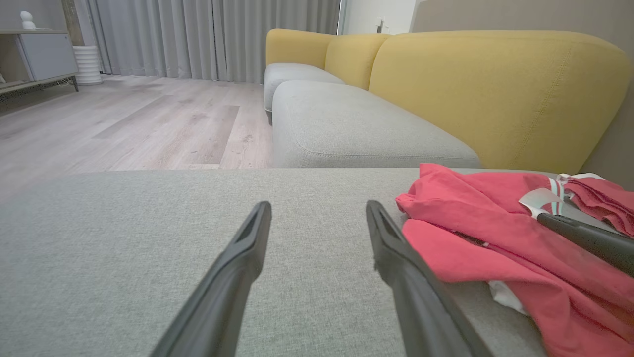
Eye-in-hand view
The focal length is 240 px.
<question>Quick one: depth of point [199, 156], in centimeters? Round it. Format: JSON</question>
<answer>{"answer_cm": 122}</answer>
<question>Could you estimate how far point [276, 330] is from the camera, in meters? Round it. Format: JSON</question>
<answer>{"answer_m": 0.16}</answer>
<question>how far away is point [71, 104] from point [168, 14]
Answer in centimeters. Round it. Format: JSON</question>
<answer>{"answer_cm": 173}</answer>
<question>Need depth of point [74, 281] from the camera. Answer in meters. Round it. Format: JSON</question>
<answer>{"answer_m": 0.18}</answer>
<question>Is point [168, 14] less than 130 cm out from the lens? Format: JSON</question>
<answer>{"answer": false}</answer>
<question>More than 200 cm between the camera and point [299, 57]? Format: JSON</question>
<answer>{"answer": true}</answer>
